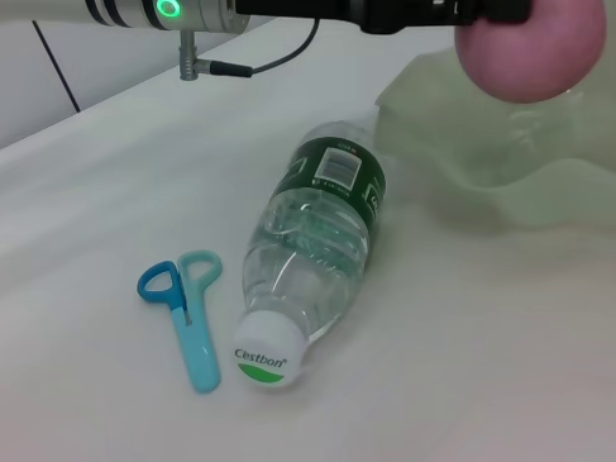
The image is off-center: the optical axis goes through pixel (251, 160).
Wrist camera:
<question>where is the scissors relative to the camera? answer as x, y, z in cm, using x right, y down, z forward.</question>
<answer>(-3.8, 7.8, 44.4)</answer>
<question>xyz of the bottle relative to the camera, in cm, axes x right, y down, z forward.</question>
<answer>(3.0, 4.0, 37.4)</answer>
